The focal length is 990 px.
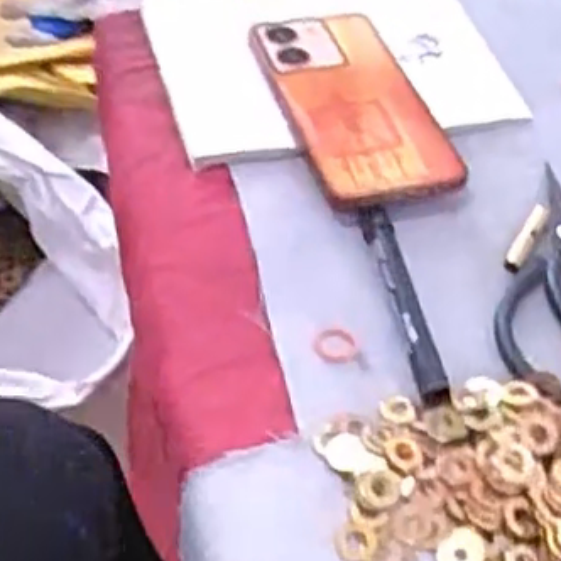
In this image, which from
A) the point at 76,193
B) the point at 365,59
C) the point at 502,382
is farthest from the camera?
the point at 76,193

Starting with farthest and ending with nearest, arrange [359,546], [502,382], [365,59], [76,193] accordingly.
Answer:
[76,193], [365,59], [502,382], [359,546]

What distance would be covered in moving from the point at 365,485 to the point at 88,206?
1.313 feet

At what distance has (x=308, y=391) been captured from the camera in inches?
17.45

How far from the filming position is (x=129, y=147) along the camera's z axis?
53.3cm

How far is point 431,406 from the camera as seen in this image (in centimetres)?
42.7

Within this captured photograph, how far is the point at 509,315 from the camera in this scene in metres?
0.461

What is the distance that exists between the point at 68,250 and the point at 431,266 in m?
0.399

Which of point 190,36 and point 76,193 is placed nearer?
point 190,36

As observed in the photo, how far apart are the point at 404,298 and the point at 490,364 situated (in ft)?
0.166

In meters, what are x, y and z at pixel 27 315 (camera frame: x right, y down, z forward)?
(-0.240, 0.033, 0.968)

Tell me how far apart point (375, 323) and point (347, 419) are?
0.051 metres

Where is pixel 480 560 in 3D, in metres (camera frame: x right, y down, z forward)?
(0.078, 0.109, 0.382)

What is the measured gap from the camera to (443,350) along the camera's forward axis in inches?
17.40

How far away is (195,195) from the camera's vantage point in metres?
0.494

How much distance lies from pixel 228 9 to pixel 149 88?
0.073m

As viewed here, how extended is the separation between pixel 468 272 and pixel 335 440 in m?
0.117

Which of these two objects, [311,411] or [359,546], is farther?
[311,411]

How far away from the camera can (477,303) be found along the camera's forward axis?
1.523 feet

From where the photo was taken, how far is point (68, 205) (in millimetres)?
740

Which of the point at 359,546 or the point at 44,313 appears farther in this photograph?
the point at 44,313

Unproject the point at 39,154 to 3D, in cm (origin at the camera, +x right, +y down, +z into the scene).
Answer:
(-17.6, -9.2, 73.9)

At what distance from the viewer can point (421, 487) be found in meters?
0.404
